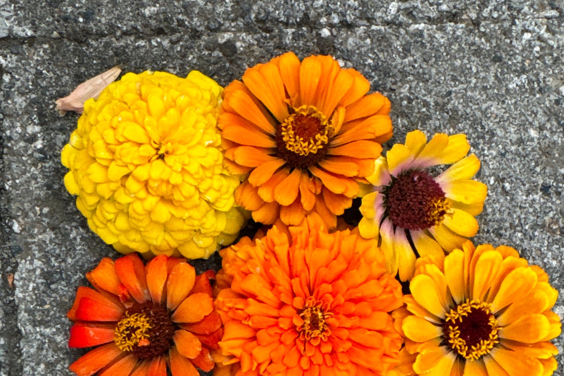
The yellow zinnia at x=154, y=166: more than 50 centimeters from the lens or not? No.
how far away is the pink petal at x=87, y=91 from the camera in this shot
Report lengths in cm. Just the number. 39.6
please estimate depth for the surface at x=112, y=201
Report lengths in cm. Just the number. 35.8
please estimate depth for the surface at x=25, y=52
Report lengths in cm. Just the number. 40.5
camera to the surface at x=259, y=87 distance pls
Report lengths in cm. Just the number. 36.4
